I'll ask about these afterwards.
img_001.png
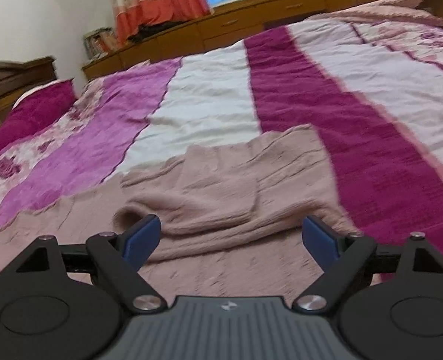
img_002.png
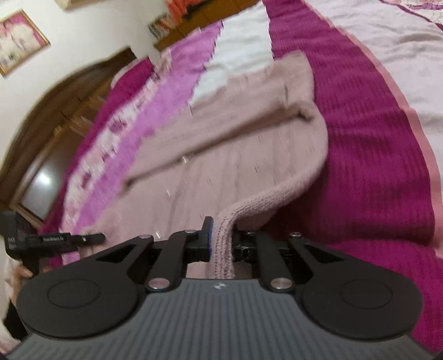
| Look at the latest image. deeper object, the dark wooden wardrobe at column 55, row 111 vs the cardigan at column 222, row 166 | dark wooden wardrobe |
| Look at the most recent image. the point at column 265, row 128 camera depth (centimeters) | 27.0 |
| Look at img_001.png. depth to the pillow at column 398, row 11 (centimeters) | 73.6 |
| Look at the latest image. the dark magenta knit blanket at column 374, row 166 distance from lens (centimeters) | 14.9 |
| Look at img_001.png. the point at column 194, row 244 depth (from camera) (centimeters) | 24.6 |
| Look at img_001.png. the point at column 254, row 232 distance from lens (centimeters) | 22.8 |
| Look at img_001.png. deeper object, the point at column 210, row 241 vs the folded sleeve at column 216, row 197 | folded sleeve at column 216, row 197 |
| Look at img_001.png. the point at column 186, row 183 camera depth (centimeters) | 36.1 |
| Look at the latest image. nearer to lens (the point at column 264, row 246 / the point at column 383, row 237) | point at column 264, row 246 |
